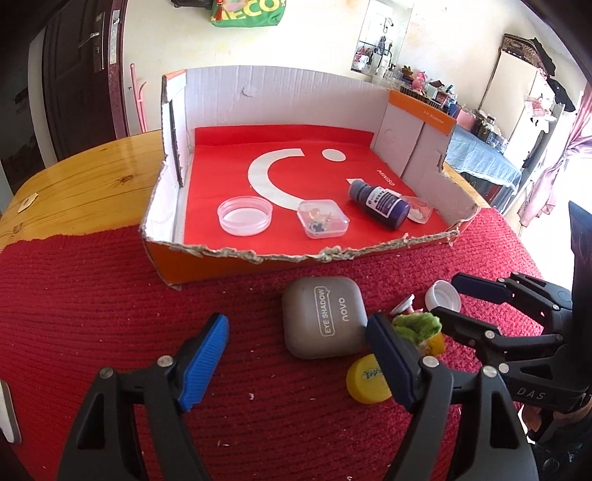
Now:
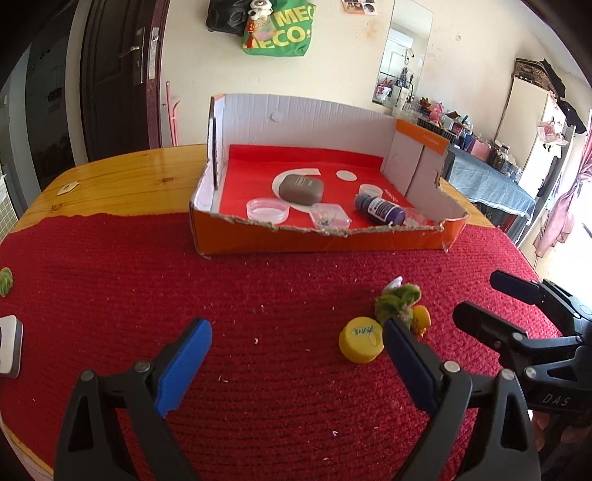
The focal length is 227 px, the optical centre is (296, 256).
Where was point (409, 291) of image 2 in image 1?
[428, 326]
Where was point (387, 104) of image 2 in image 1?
[367, 72]
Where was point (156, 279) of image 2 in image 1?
[122, 324]
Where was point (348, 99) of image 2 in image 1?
[326, 67]
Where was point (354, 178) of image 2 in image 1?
[343, 157]
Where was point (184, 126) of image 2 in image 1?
[152, 108]
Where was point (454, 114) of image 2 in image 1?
[438, 83]
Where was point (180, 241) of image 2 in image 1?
[143, 266]
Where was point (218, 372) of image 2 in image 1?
[215, 436]
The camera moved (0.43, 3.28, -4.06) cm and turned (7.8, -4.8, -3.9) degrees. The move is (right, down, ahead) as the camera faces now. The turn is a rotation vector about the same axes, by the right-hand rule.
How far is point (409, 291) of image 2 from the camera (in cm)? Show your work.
Match in image 1: (428, 326)
Lens distortion: too large to triangulate
Depth ~ 13.1 cm
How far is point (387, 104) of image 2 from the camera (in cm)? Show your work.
Match in image 1: (367, 72)
Lens distortion: too large to triangulate
Depth ~ 110.1 cm
